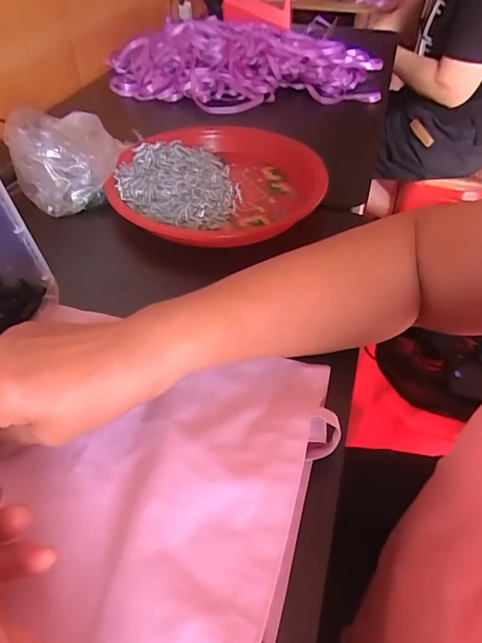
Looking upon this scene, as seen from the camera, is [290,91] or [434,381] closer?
[434,381]

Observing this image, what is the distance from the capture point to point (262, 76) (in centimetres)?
74.5

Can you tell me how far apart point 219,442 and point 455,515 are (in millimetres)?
136

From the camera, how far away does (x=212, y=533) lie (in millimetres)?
244

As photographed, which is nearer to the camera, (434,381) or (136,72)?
(434,381)

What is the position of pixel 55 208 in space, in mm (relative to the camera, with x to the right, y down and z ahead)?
(-183, -112, 456)

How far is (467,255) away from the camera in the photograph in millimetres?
289

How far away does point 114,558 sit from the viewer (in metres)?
0.242

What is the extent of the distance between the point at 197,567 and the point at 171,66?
0.800 m

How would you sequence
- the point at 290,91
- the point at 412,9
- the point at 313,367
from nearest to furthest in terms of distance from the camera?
the point at 313,367 → the point at 290,91 → the point at 412,9

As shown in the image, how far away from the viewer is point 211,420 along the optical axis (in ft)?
0.994

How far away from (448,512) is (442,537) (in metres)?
0.014

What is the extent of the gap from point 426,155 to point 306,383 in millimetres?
990

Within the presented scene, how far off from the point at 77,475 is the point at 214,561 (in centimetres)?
10.5

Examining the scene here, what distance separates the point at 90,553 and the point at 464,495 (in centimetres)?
20.1

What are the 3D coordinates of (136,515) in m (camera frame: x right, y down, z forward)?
(-0.058, 0.108, 0.259)

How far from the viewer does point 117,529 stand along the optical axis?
255mm

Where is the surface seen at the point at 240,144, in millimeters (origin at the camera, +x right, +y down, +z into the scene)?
(0, -228, 596)

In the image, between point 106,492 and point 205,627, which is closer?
point 205,627

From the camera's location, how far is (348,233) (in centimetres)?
35.4

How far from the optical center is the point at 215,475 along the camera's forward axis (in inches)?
10.43

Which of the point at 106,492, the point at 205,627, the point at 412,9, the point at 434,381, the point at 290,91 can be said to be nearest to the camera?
the point at 205,627

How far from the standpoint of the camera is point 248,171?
0.566 metres
